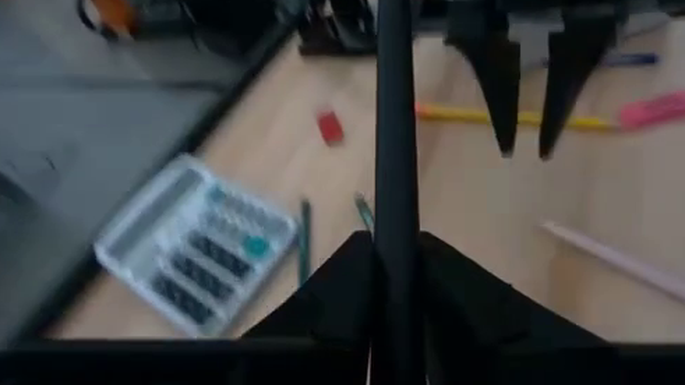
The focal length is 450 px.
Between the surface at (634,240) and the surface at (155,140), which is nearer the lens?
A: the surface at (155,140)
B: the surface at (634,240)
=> B
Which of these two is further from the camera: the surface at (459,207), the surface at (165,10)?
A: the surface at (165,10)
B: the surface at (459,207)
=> A
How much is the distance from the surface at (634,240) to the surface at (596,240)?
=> 2 cm
